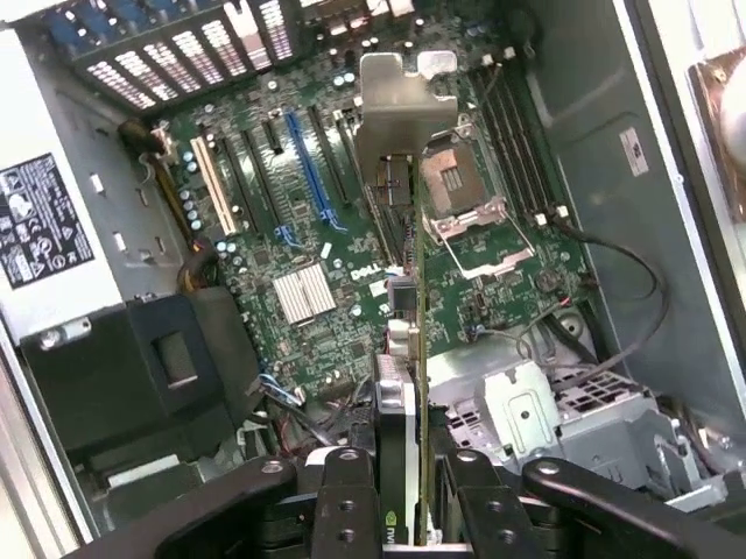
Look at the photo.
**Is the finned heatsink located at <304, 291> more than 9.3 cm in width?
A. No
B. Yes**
A

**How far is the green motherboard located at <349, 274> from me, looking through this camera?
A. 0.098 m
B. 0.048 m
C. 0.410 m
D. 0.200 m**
C

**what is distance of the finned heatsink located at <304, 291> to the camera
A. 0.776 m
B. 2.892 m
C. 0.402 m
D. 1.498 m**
C

